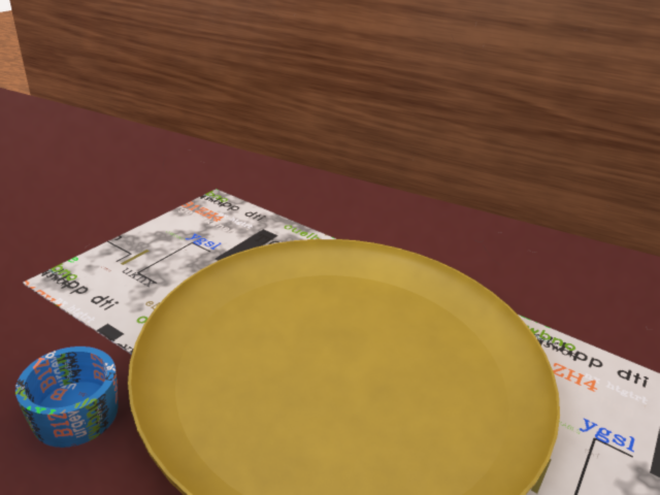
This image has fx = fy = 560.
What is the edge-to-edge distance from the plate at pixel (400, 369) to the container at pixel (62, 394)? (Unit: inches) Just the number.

0.3

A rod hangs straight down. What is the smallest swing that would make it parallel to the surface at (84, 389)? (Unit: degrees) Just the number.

90

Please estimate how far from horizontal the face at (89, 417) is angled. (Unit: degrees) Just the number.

86

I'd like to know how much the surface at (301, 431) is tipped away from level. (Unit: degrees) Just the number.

0

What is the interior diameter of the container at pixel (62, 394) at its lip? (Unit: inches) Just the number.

1.8

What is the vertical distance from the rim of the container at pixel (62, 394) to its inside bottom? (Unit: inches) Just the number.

1.0

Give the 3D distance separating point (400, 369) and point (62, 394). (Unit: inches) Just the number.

8.7

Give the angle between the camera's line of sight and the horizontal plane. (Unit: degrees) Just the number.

33

